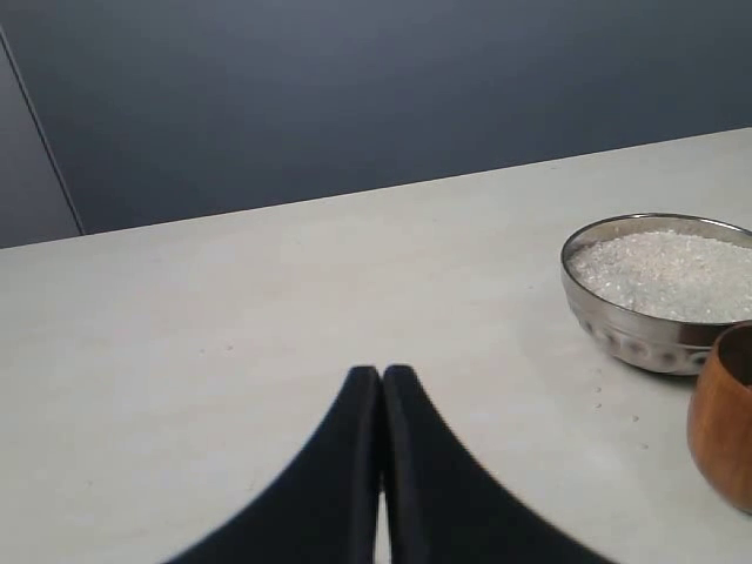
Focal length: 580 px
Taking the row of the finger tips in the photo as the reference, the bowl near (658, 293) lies above it.
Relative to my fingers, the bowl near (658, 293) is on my right.
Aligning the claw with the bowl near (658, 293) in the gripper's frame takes 0.177 m right and 0.079 m down.
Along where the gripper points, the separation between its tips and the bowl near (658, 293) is 0.235 m.
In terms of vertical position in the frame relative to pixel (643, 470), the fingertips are further up.
